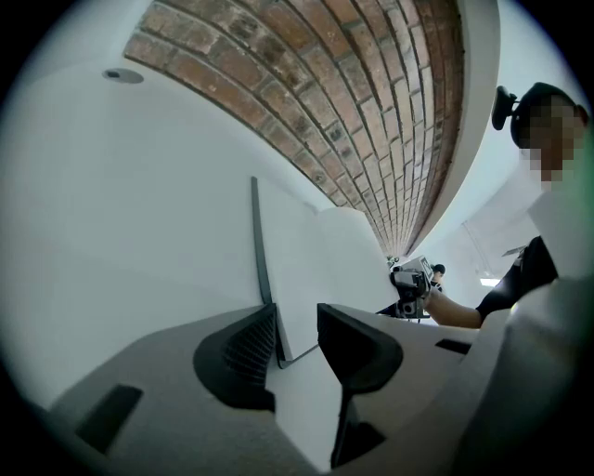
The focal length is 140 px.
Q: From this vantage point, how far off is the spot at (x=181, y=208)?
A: Around 3.8 inches.
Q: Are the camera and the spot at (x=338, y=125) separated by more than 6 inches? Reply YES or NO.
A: YES.
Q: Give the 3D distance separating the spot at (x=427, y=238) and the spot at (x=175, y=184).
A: About 98.2 inches apart.
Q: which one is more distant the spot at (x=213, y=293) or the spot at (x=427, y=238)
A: The more distant is the spot at (x=427, y=238).
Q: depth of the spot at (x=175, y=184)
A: 3.9 inches from the camera.
